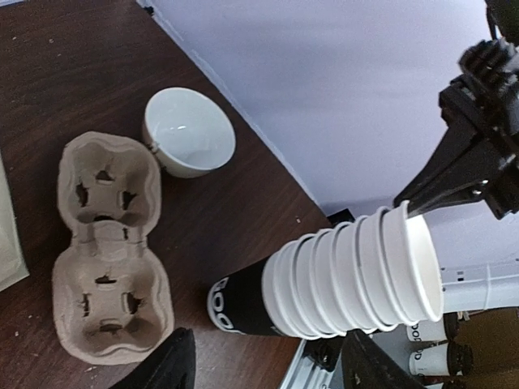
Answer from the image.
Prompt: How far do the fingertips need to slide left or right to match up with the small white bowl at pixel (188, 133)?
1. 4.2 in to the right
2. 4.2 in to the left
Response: 2

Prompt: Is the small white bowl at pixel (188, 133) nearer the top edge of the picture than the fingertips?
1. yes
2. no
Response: 1

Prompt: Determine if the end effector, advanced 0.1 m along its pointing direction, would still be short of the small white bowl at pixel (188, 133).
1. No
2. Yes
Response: 2

